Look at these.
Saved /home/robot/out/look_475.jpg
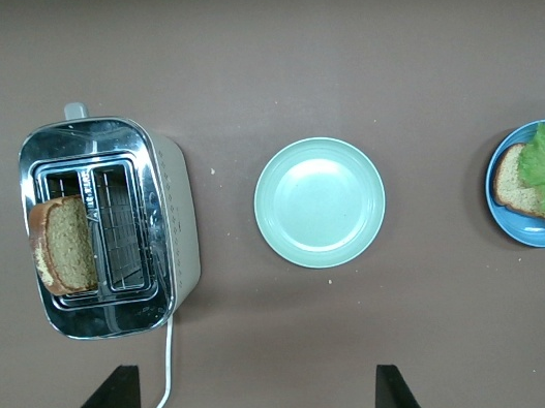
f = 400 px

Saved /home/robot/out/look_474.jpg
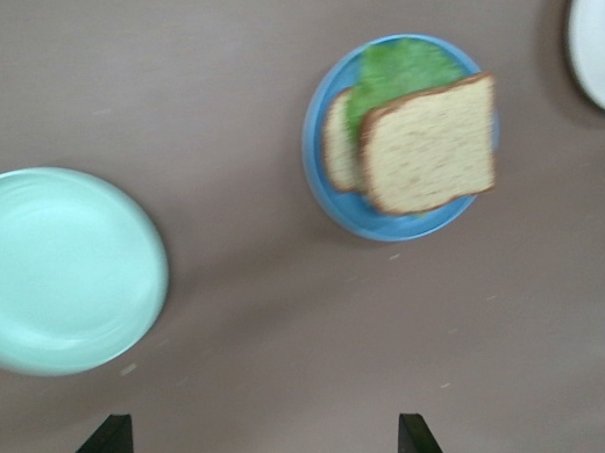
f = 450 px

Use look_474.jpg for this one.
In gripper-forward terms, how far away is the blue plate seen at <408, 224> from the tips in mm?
Roughly 326 mm

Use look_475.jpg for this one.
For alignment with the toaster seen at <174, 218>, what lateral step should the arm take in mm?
Left 124 mm

